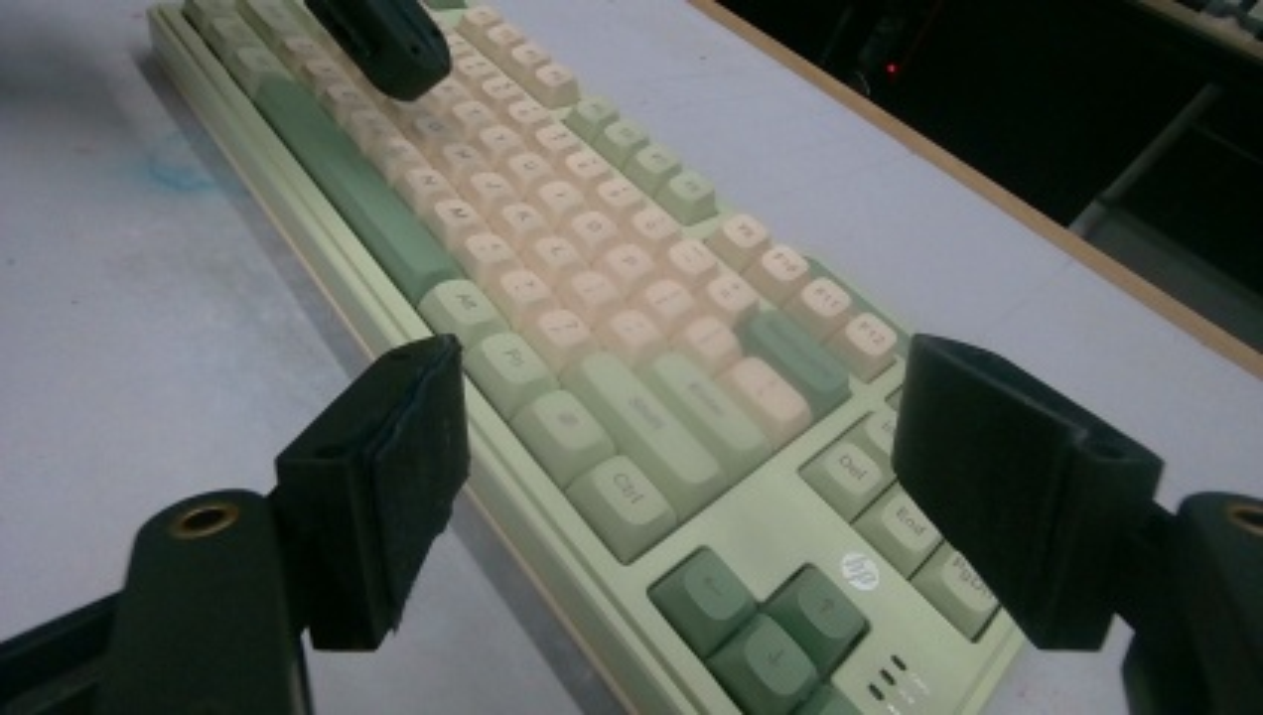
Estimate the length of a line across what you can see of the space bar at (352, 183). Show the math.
True size ~ 1.7 cm
Opposite edges: (333, 200), (372, 168)
Apparent size = sqrt((372 - 333)**2 + (200 - 168)**2) = 50 px
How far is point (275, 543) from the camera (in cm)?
6.1
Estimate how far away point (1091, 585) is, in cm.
7.0
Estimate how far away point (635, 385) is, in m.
0.175
